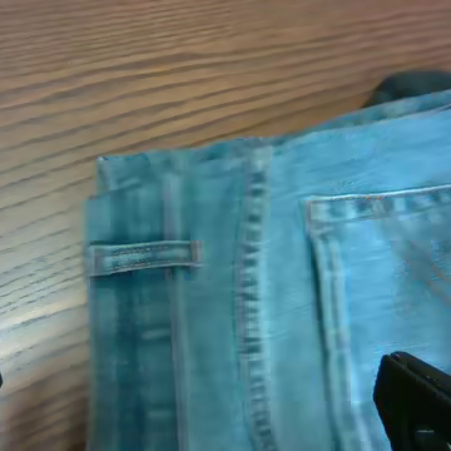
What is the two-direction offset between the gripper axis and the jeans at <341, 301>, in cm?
6.9 cm to the right; 3.7 cm down

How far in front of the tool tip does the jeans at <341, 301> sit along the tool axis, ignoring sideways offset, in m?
0.081 m

